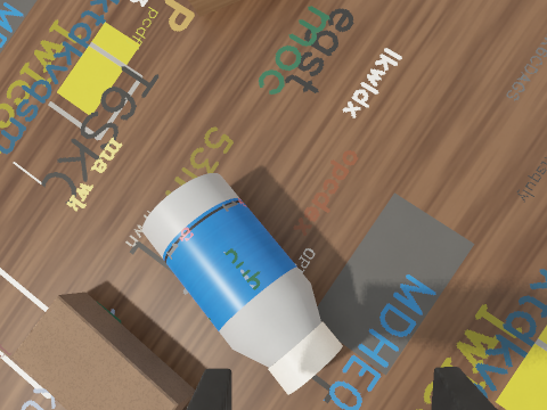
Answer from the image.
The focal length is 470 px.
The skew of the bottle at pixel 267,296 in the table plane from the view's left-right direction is 50°.
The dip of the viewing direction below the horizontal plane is 77°.
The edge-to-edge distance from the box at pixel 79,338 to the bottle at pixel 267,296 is 1.4 in.
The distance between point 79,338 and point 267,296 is 3.7 in.
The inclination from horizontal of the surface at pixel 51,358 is 0°.
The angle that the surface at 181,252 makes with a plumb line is 67°.
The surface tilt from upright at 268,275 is 53°.
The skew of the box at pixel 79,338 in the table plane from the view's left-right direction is 38°.
